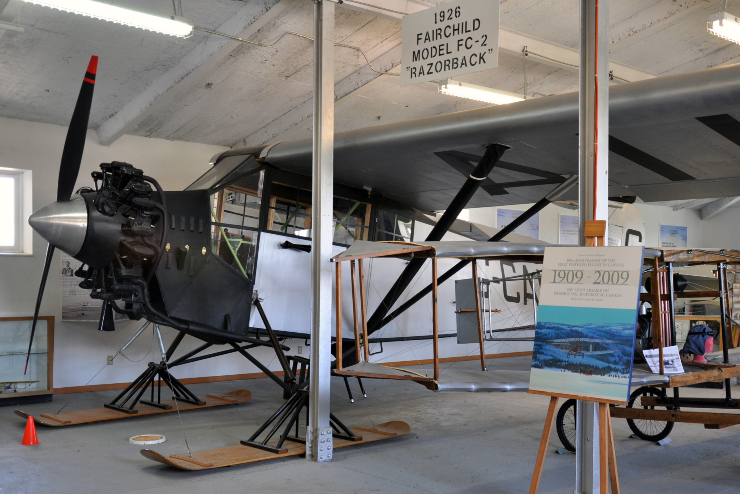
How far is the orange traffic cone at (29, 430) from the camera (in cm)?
501.2
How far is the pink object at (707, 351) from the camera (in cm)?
489.5
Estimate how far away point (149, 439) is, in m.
5.195
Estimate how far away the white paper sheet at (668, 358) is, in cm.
421.1
